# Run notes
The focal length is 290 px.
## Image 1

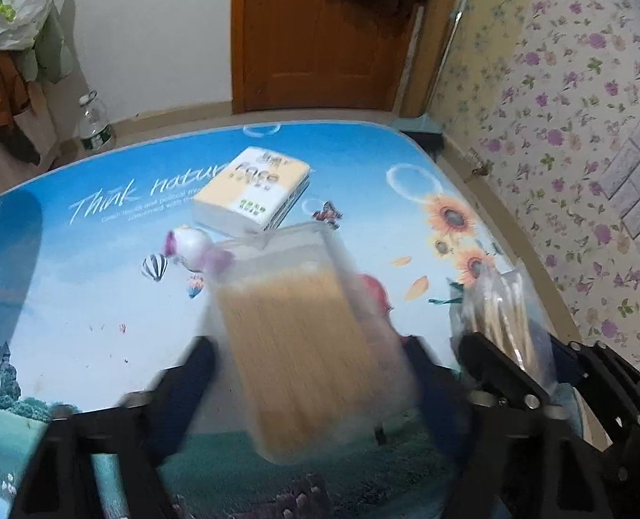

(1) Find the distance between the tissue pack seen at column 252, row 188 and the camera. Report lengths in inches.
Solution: 6.1 inches
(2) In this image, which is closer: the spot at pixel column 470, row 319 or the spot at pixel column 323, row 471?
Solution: the spot at pixel column 323, row 471
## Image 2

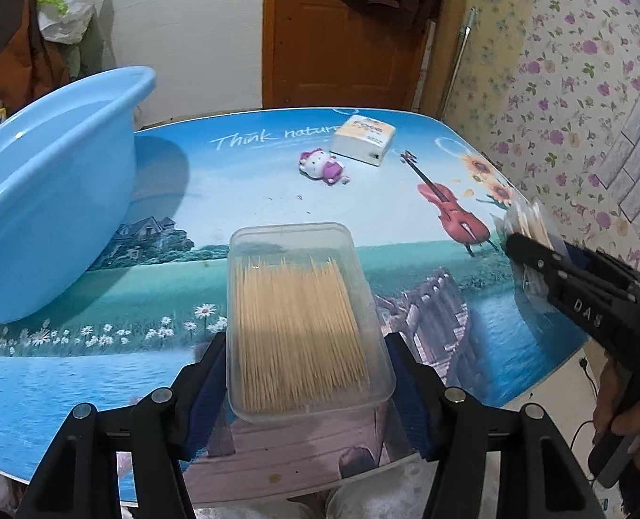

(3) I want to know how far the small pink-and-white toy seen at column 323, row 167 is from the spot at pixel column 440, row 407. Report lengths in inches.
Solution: 7.3 inches
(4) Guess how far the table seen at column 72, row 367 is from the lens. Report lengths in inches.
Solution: 4.2 inches
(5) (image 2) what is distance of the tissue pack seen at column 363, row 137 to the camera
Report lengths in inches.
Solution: 9.3 inches
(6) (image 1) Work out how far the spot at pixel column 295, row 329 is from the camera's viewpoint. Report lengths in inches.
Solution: 5.0 inches
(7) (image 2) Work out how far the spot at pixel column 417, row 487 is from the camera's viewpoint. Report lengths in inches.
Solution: 3.6 inches
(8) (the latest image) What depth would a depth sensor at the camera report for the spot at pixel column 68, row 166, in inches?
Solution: 3.3 inches
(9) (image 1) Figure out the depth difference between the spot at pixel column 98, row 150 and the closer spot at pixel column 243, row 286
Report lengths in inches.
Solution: 33.8 inches
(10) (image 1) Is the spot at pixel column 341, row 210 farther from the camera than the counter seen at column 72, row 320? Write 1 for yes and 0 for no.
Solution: 1
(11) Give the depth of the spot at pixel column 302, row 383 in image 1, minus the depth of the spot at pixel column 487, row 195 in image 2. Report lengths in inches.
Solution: -5.2 inches
